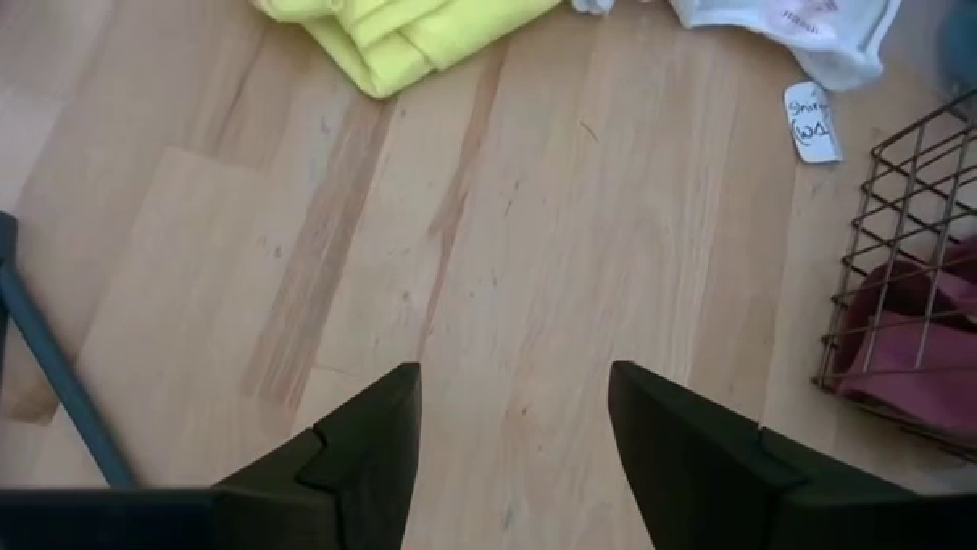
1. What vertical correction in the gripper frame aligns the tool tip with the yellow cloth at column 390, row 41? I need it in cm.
8.1cm up
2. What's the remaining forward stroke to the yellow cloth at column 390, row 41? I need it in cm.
~18.4cm
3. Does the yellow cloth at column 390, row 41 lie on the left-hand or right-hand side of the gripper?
Left
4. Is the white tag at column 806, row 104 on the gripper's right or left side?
Right
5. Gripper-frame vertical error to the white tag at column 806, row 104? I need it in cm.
5.3cm up
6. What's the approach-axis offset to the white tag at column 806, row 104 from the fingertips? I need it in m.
~0.242m
